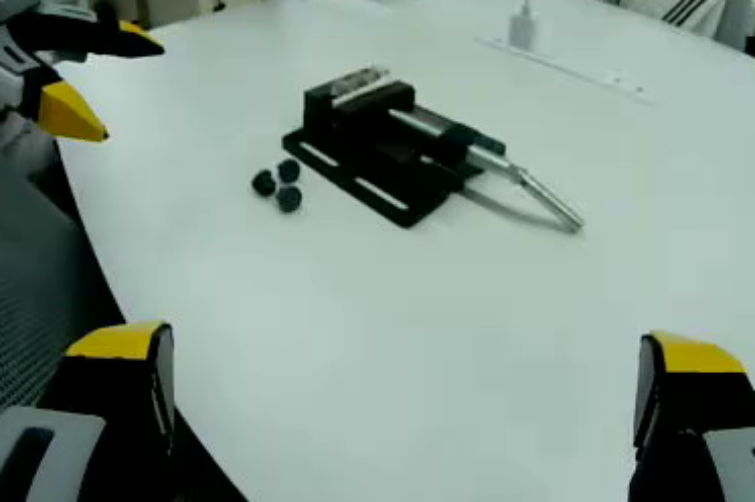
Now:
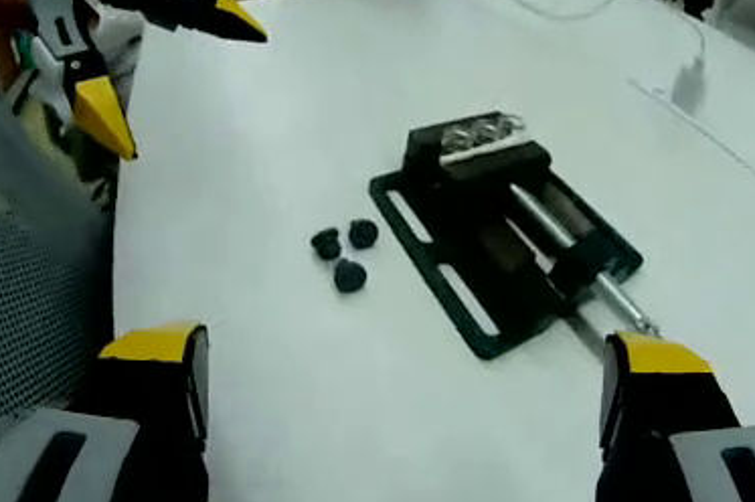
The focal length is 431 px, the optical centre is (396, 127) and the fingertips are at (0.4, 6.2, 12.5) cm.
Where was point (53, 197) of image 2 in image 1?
[30, 199]
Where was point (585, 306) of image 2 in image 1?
[471, 183]
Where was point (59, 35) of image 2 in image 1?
[12, 57]
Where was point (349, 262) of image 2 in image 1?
[285, 188]
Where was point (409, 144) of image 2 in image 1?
[306, 102]
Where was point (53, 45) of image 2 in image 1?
[10, 65]
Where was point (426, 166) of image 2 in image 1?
[322, 116]
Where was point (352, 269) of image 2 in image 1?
[289, 192]
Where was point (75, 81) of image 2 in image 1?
[41, 86]
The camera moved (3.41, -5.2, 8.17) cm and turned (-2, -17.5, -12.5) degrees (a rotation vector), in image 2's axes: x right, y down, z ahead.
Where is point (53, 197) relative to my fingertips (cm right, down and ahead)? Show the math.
In image 1: (30, 199)
Lens distortion: too large to triangulate
Depth: about 21.3 cm
Right of the camera: about -22.4 cm
Down from the camera: about 4.5 cm
Offset = (right, down, depth) - fingertips = (-22.4, 4.5, 21.3) - (0.4, 6.2, 12.5) = (-22.8, -1.7, 8.8) cm
Is that point where the fingertips would close? no
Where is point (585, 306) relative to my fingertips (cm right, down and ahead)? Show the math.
In image 1: (471, 183)
Lens distortion: too large to triangulate
Depth: about 22.3 cm
Right of the camera: about 11.3 cm
Down from the camera: about 10.7 cm
Offset = (right, down, depth) - fingertips = (11.3, 10.7, 22.3) - (0.4, 6.2, 12.5) = (10.9, 4.5, 9.8) cm
Is that point where the fingertips would close? no
